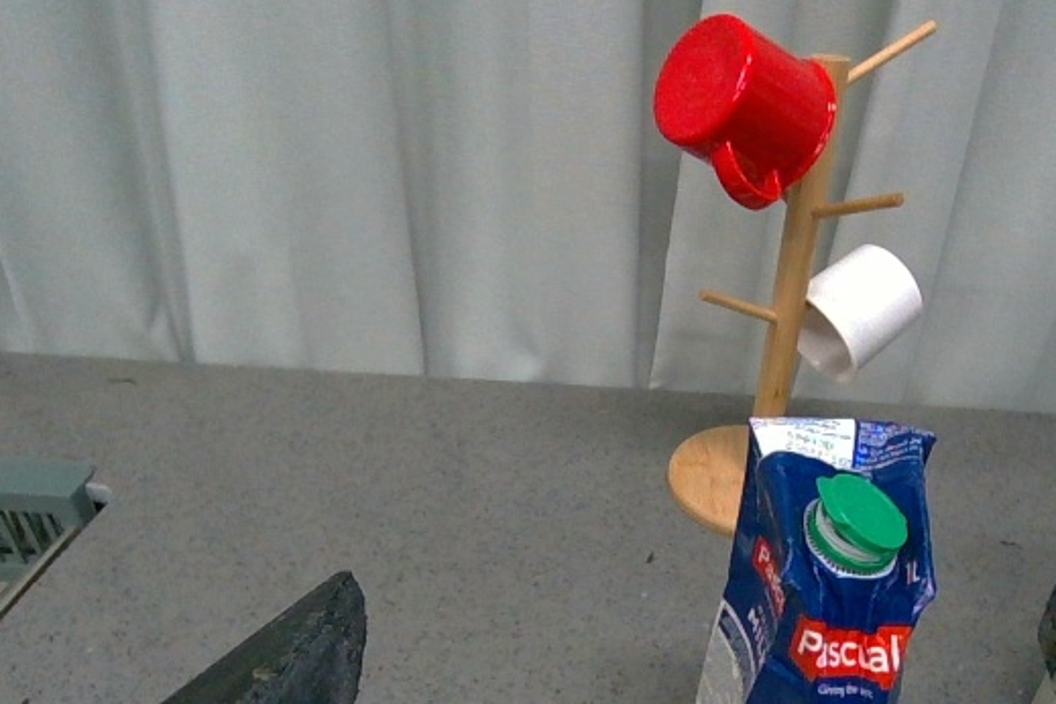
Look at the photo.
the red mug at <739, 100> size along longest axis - 9.4 cm.
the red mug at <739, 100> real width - 6.7 cm.
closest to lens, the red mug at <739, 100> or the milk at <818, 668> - The milk.
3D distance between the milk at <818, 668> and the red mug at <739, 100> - 27.1 cm.
